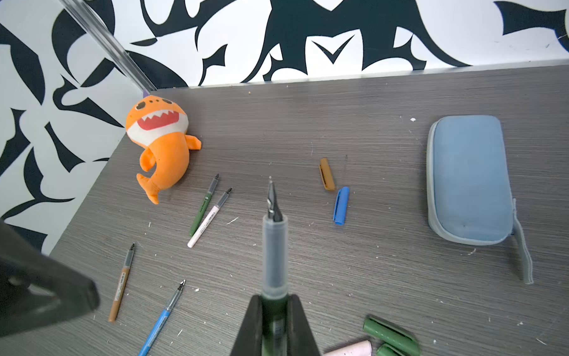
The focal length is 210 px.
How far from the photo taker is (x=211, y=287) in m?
0.328

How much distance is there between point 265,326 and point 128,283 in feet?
1.355

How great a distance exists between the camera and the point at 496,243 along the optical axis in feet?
0.812

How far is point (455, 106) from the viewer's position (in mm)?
376

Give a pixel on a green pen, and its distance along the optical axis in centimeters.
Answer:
(274,248), 8.2 centimeters

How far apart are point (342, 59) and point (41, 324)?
0.553 m

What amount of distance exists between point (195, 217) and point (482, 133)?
461 mm

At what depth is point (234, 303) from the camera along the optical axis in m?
0.309

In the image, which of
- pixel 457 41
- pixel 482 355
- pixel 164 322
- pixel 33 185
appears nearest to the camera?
pixel 482 355

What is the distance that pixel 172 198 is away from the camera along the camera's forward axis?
0.434m

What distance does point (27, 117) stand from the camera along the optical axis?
0.451m

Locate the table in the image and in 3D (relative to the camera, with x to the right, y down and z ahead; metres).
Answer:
(378, 130), at (0.166, -0.078, 0.390)

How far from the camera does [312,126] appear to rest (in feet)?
1.423

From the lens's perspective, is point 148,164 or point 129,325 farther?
point 148,164

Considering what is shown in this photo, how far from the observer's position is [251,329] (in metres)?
0.069

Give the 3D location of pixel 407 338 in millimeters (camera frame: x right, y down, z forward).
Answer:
(140, 171, 242)

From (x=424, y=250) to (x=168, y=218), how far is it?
436mm

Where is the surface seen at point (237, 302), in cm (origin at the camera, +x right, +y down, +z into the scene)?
(-7.1, 17.4, 30.8)

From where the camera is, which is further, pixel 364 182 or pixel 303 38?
pixel 303 38
